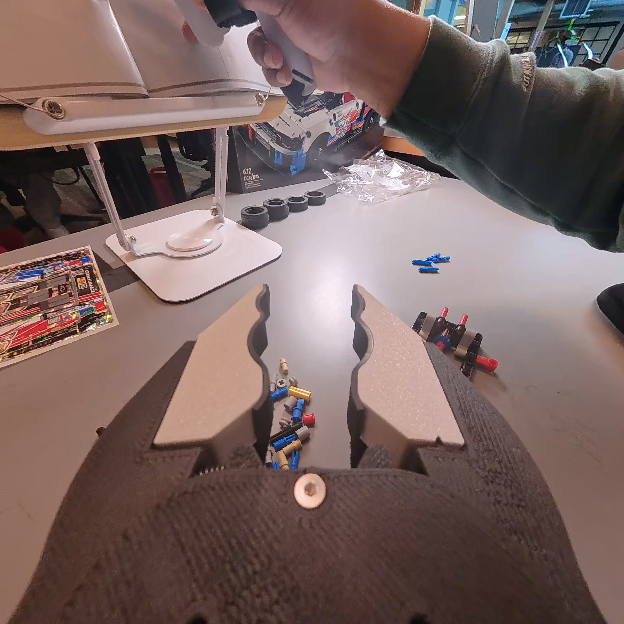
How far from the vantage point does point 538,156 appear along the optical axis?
21.1cm

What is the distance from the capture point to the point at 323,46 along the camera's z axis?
0.199m

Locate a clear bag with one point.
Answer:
(381,179)

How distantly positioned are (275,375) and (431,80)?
0.259 meters

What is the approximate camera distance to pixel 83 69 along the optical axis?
190 millimetres

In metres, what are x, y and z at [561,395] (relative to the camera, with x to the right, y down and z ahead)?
(0.193, 0.065, 0.202)

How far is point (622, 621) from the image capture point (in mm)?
118

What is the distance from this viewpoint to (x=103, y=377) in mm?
211

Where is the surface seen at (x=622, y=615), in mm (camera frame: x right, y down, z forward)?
(141, 138, 119)

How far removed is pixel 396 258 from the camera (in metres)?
0.352

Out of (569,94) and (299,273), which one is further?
(299,273)

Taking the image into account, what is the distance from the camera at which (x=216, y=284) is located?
0.984 ft

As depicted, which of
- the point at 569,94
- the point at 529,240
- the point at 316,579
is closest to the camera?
the point at 316,579

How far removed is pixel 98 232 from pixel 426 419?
513 mm

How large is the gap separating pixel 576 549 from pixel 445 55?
0.320 m

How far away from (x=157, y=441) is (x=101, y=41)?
29.1 cm

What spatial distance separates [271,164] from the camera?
1.760 feet

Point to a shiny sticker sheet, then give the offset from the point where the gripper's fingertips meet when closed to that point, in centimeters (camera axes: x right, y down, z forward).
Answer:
[47, 300], offset (-28.4, 0.2, 12.8)

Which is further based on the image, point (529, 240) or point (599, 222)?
point (529, 240)
